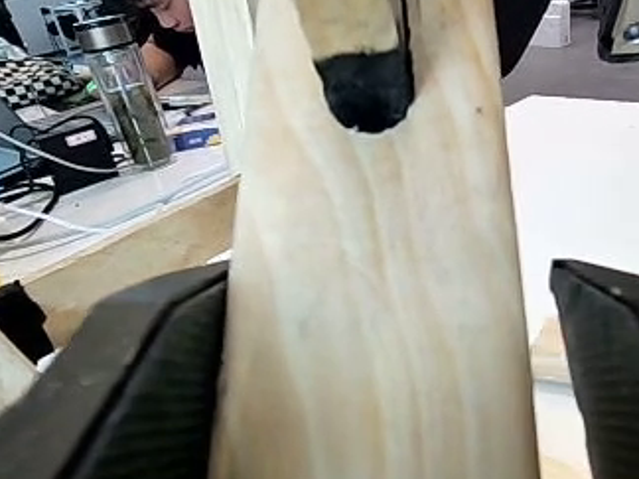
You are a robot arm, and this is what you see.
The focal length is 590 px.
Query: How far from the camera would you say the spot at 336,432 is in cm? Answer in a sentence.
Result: The distance from the camera to the spot at 336,432 is 7.6cm.
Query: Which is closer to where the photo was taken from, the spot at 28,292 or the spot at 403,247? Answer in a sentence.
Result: In the depth comparison of the spot at 28,292 and the spot at 403,247, the closer one is the spot at 403,247.
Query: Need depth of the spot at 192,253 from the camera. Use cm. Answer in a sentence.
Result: The camera is separated from the spot at 192,253 by 24.0cm.
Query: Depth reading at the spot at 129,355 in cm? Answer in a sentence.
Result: Along the camera's viewing axis, the spot at 129,355 is 6.9cm out.
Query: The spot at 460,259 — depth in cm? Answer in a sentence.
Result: The spot at 460,259 is at a depth of 8.1cm.
